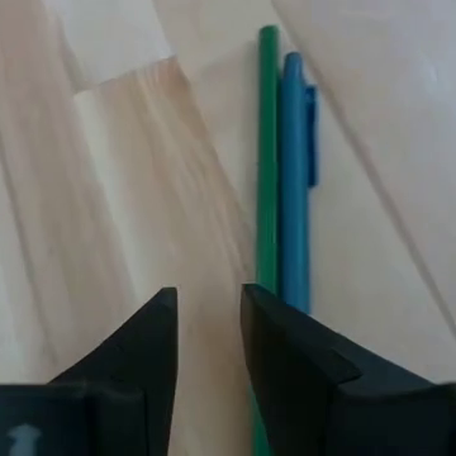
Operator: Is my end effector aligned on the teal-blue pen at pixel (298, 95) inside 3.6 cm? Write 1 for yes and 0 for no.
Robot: 0
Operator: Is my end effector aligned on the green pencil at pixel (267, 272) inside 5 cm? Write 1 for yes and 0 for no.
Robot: 1
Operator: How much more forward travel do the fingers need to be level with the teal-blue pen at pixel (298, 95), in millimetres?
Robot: 54 mm
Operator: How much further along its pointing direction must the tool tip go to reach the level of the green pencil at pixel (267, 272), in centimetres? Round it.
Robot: 2 cm
